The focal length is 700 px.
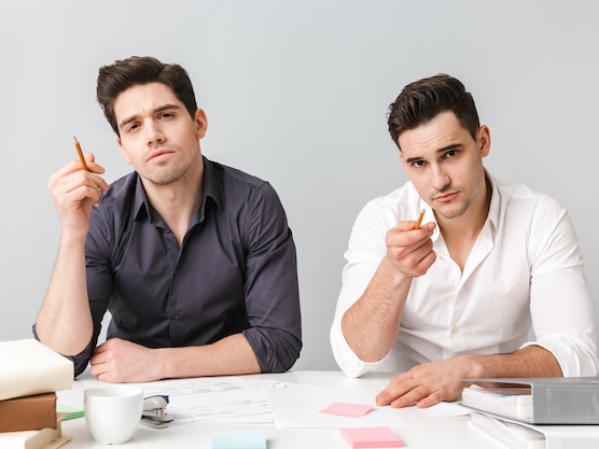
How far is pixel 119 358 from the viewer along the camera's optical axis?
1.67 meters

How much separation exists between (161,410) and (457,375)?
0.60 m

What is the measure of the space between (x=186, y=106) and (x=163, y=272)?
1.61ft

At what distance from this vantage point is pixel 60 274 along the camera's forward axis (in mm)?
1772

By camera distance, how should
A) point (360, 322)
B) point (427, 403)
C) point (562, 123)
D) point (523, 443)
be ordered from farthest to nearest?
point (562, 123) → point (360, 322) → point (427, 403) → point (523, 443)

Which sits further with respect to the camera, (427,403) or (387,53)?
(387,53)

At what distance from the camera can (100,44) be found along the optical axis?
294cm

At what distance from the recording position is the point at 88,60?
9.65 feet

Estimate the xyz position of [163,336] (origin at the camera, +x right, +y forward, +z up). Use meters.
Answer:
(-0.39, 2.02, -0.32)

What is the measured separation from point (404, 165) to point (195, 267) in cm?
65

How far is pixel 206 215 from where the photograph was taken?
2.02 metres

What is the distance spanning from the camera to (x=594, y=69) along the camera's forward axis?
2.92 m

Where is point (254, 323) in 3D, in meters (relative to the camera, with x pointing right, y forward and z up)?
(-0.12, 1.93, -0.27)

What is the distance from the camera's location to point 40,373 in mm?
1043

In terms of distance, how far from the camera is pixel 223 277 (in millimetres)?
1980

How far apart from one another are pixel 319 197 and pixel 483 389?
70.4 inches

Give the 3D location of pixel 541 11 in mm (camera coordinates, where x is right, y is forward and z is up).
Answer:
(1024, 2932, 903)

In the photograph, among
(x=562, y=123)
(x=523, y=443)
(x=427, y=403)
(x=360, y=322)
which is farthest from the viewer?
(x=562, y=123)

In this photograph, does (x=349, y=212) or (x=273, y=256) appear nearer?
(x=273, y=256)

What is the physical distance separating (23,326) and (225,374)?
5.09 ft

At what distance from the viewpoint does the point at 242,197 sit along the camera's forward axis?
2033 millimetres

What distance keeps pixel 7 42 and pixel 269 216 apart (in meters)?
1.63

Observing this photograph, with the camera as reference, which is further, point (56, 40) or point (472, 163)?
point (56, 40)
